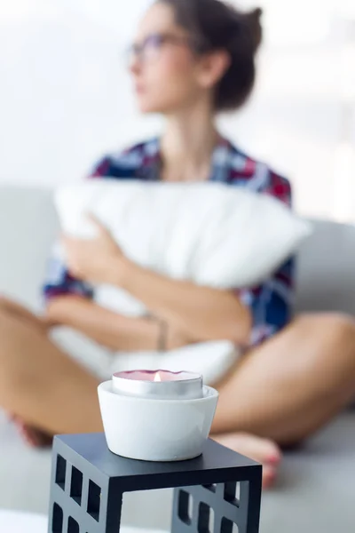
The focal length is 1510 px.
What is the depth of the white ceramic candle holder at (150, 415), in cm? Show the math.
Endpoints: (98, 399), (218, 399)
Actual size ≈ 5.2 cm
Size in the image = 218 - 98 = 120 px
Depth = focal length × actual size / size in the image = 1510 × 5.2 / 120 = 65.4 cm
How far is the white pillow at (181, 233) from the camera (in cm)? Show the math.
Endpoints: (54, 194), (289, 254)
Actual size ≈ 20.8 cm
Size in the image = √((289 - 54)² + (254 - 194)²) = 243 px
Depth = focal length × actual size / size in the image = 1510 × 20.8 / 243 = 129.3 cm
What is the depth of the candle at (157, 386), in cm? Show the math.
Endpoints: (111, 382), (203, 384)
Actual size ≈ 4.0 cm
Size in the image = √((203 - 111)² + (384 - 382)²) = 92 px
Depth = focal length × actual size / size in the image = 1510 × 4.0 / 92 = 65.7 cm
